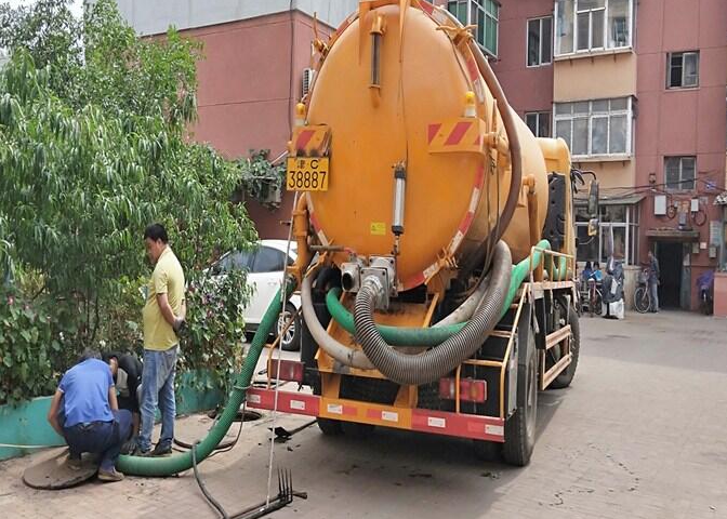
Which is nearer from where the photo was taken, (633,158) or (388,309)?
(388,309)

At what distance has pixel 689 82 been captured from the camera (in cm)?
2266

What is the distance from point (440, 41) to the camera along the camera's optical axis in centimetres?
521

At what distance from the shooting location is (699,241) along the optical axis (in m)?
22.0

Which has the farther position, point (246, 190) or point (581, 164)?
point (581, 164)

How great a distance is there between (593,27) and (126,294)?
20880mm

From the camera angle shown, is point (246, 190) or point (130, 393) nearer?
point (130, 393)

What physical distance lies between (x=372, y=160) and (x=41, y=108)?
8.21 feet

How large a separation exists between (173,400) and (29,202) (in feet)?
6.29

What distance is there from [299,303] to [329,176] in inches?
44.9

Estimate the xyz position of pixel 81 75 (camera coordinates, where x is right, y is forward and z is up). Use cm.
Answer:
(-330, 829, 216)

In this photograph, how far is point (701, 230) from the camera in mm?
21930

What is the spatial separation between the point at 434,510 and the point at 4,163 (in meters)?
3.77

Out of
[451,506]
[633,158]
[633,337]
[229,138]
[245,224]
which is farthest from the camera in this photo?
[633,158]

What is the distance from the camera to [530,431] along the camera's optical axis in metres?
6.10

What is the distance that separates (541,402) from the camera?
854 centimetres

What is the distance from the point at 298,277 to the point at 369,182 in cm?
99

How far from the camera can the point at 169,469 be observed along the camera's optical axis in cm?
532

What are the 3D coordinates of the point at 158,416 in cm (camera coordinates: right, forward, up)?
(-188, 653, -144)

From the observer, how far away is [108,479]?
5.16 metres

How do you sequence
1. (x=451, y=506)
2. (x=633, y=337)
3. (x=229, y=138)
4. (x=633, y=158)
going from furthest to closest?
1. (x=633, y=158)
2. (x=229, y=138)
3. (x=633, y=337)
4. (x=451, y=506)

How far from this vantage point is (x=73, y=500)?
4.79 metres

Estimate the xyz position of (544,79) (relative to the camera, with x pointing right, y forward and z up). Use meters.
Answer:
(6.23, 25.23, 6.22)
